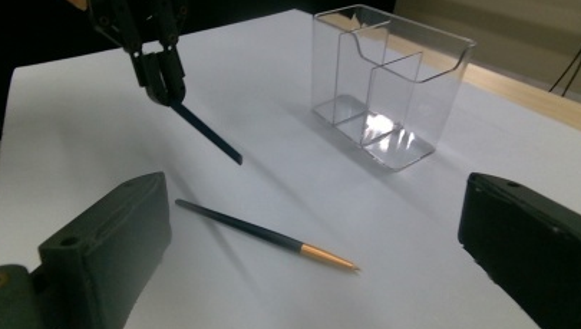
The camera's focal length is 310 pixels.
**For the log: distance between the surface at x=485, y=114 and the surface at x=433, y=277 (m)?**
0.215 m

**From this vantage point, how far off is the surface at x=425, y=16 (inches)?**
58.8 in

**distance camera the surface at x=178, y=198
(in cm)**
24.7 cm

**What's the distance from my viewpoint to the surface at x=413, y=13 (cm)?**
154.0 cm

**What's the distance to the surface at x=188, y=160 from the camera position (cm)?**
28.8 cm

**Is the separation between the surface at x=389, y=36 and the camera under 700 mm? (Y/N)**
Y

